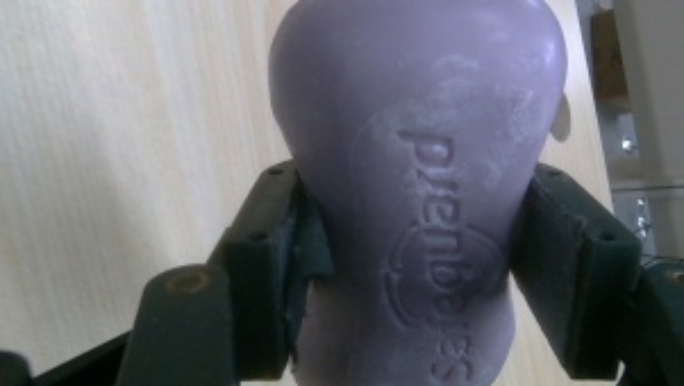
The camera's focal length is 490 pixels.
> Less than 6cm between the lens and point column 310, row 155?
no
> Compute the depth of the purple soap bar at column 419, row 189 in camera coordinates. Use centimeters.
The depth is 7.9cm.
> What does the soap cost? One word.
Unknown
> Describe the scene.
A dark two-fingered gripper holds a purple bar of soap with "Safeguard" embossed on it. Behind it is a pale surface with a wood-grain look. Some grey and brown items are partly visible at the right edge.
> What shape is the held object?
Rounded bar with a narrowed middle
